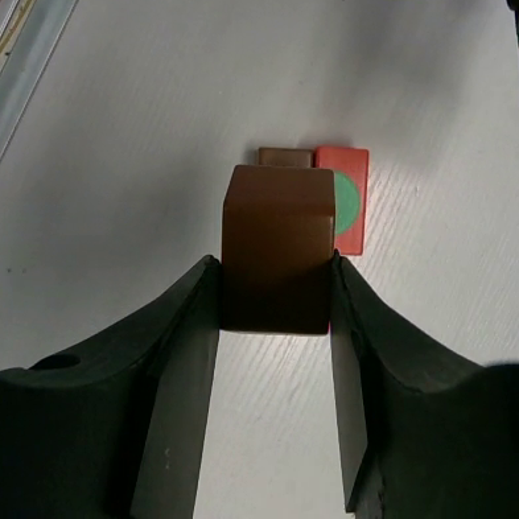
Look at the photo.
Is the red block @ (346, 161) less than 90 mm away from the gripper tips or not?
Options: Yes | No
No
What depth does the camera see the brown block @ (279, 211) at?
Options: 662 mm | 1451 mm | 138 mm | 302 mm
138 mm
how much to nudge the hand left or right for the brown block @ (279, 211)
right: 1 mm
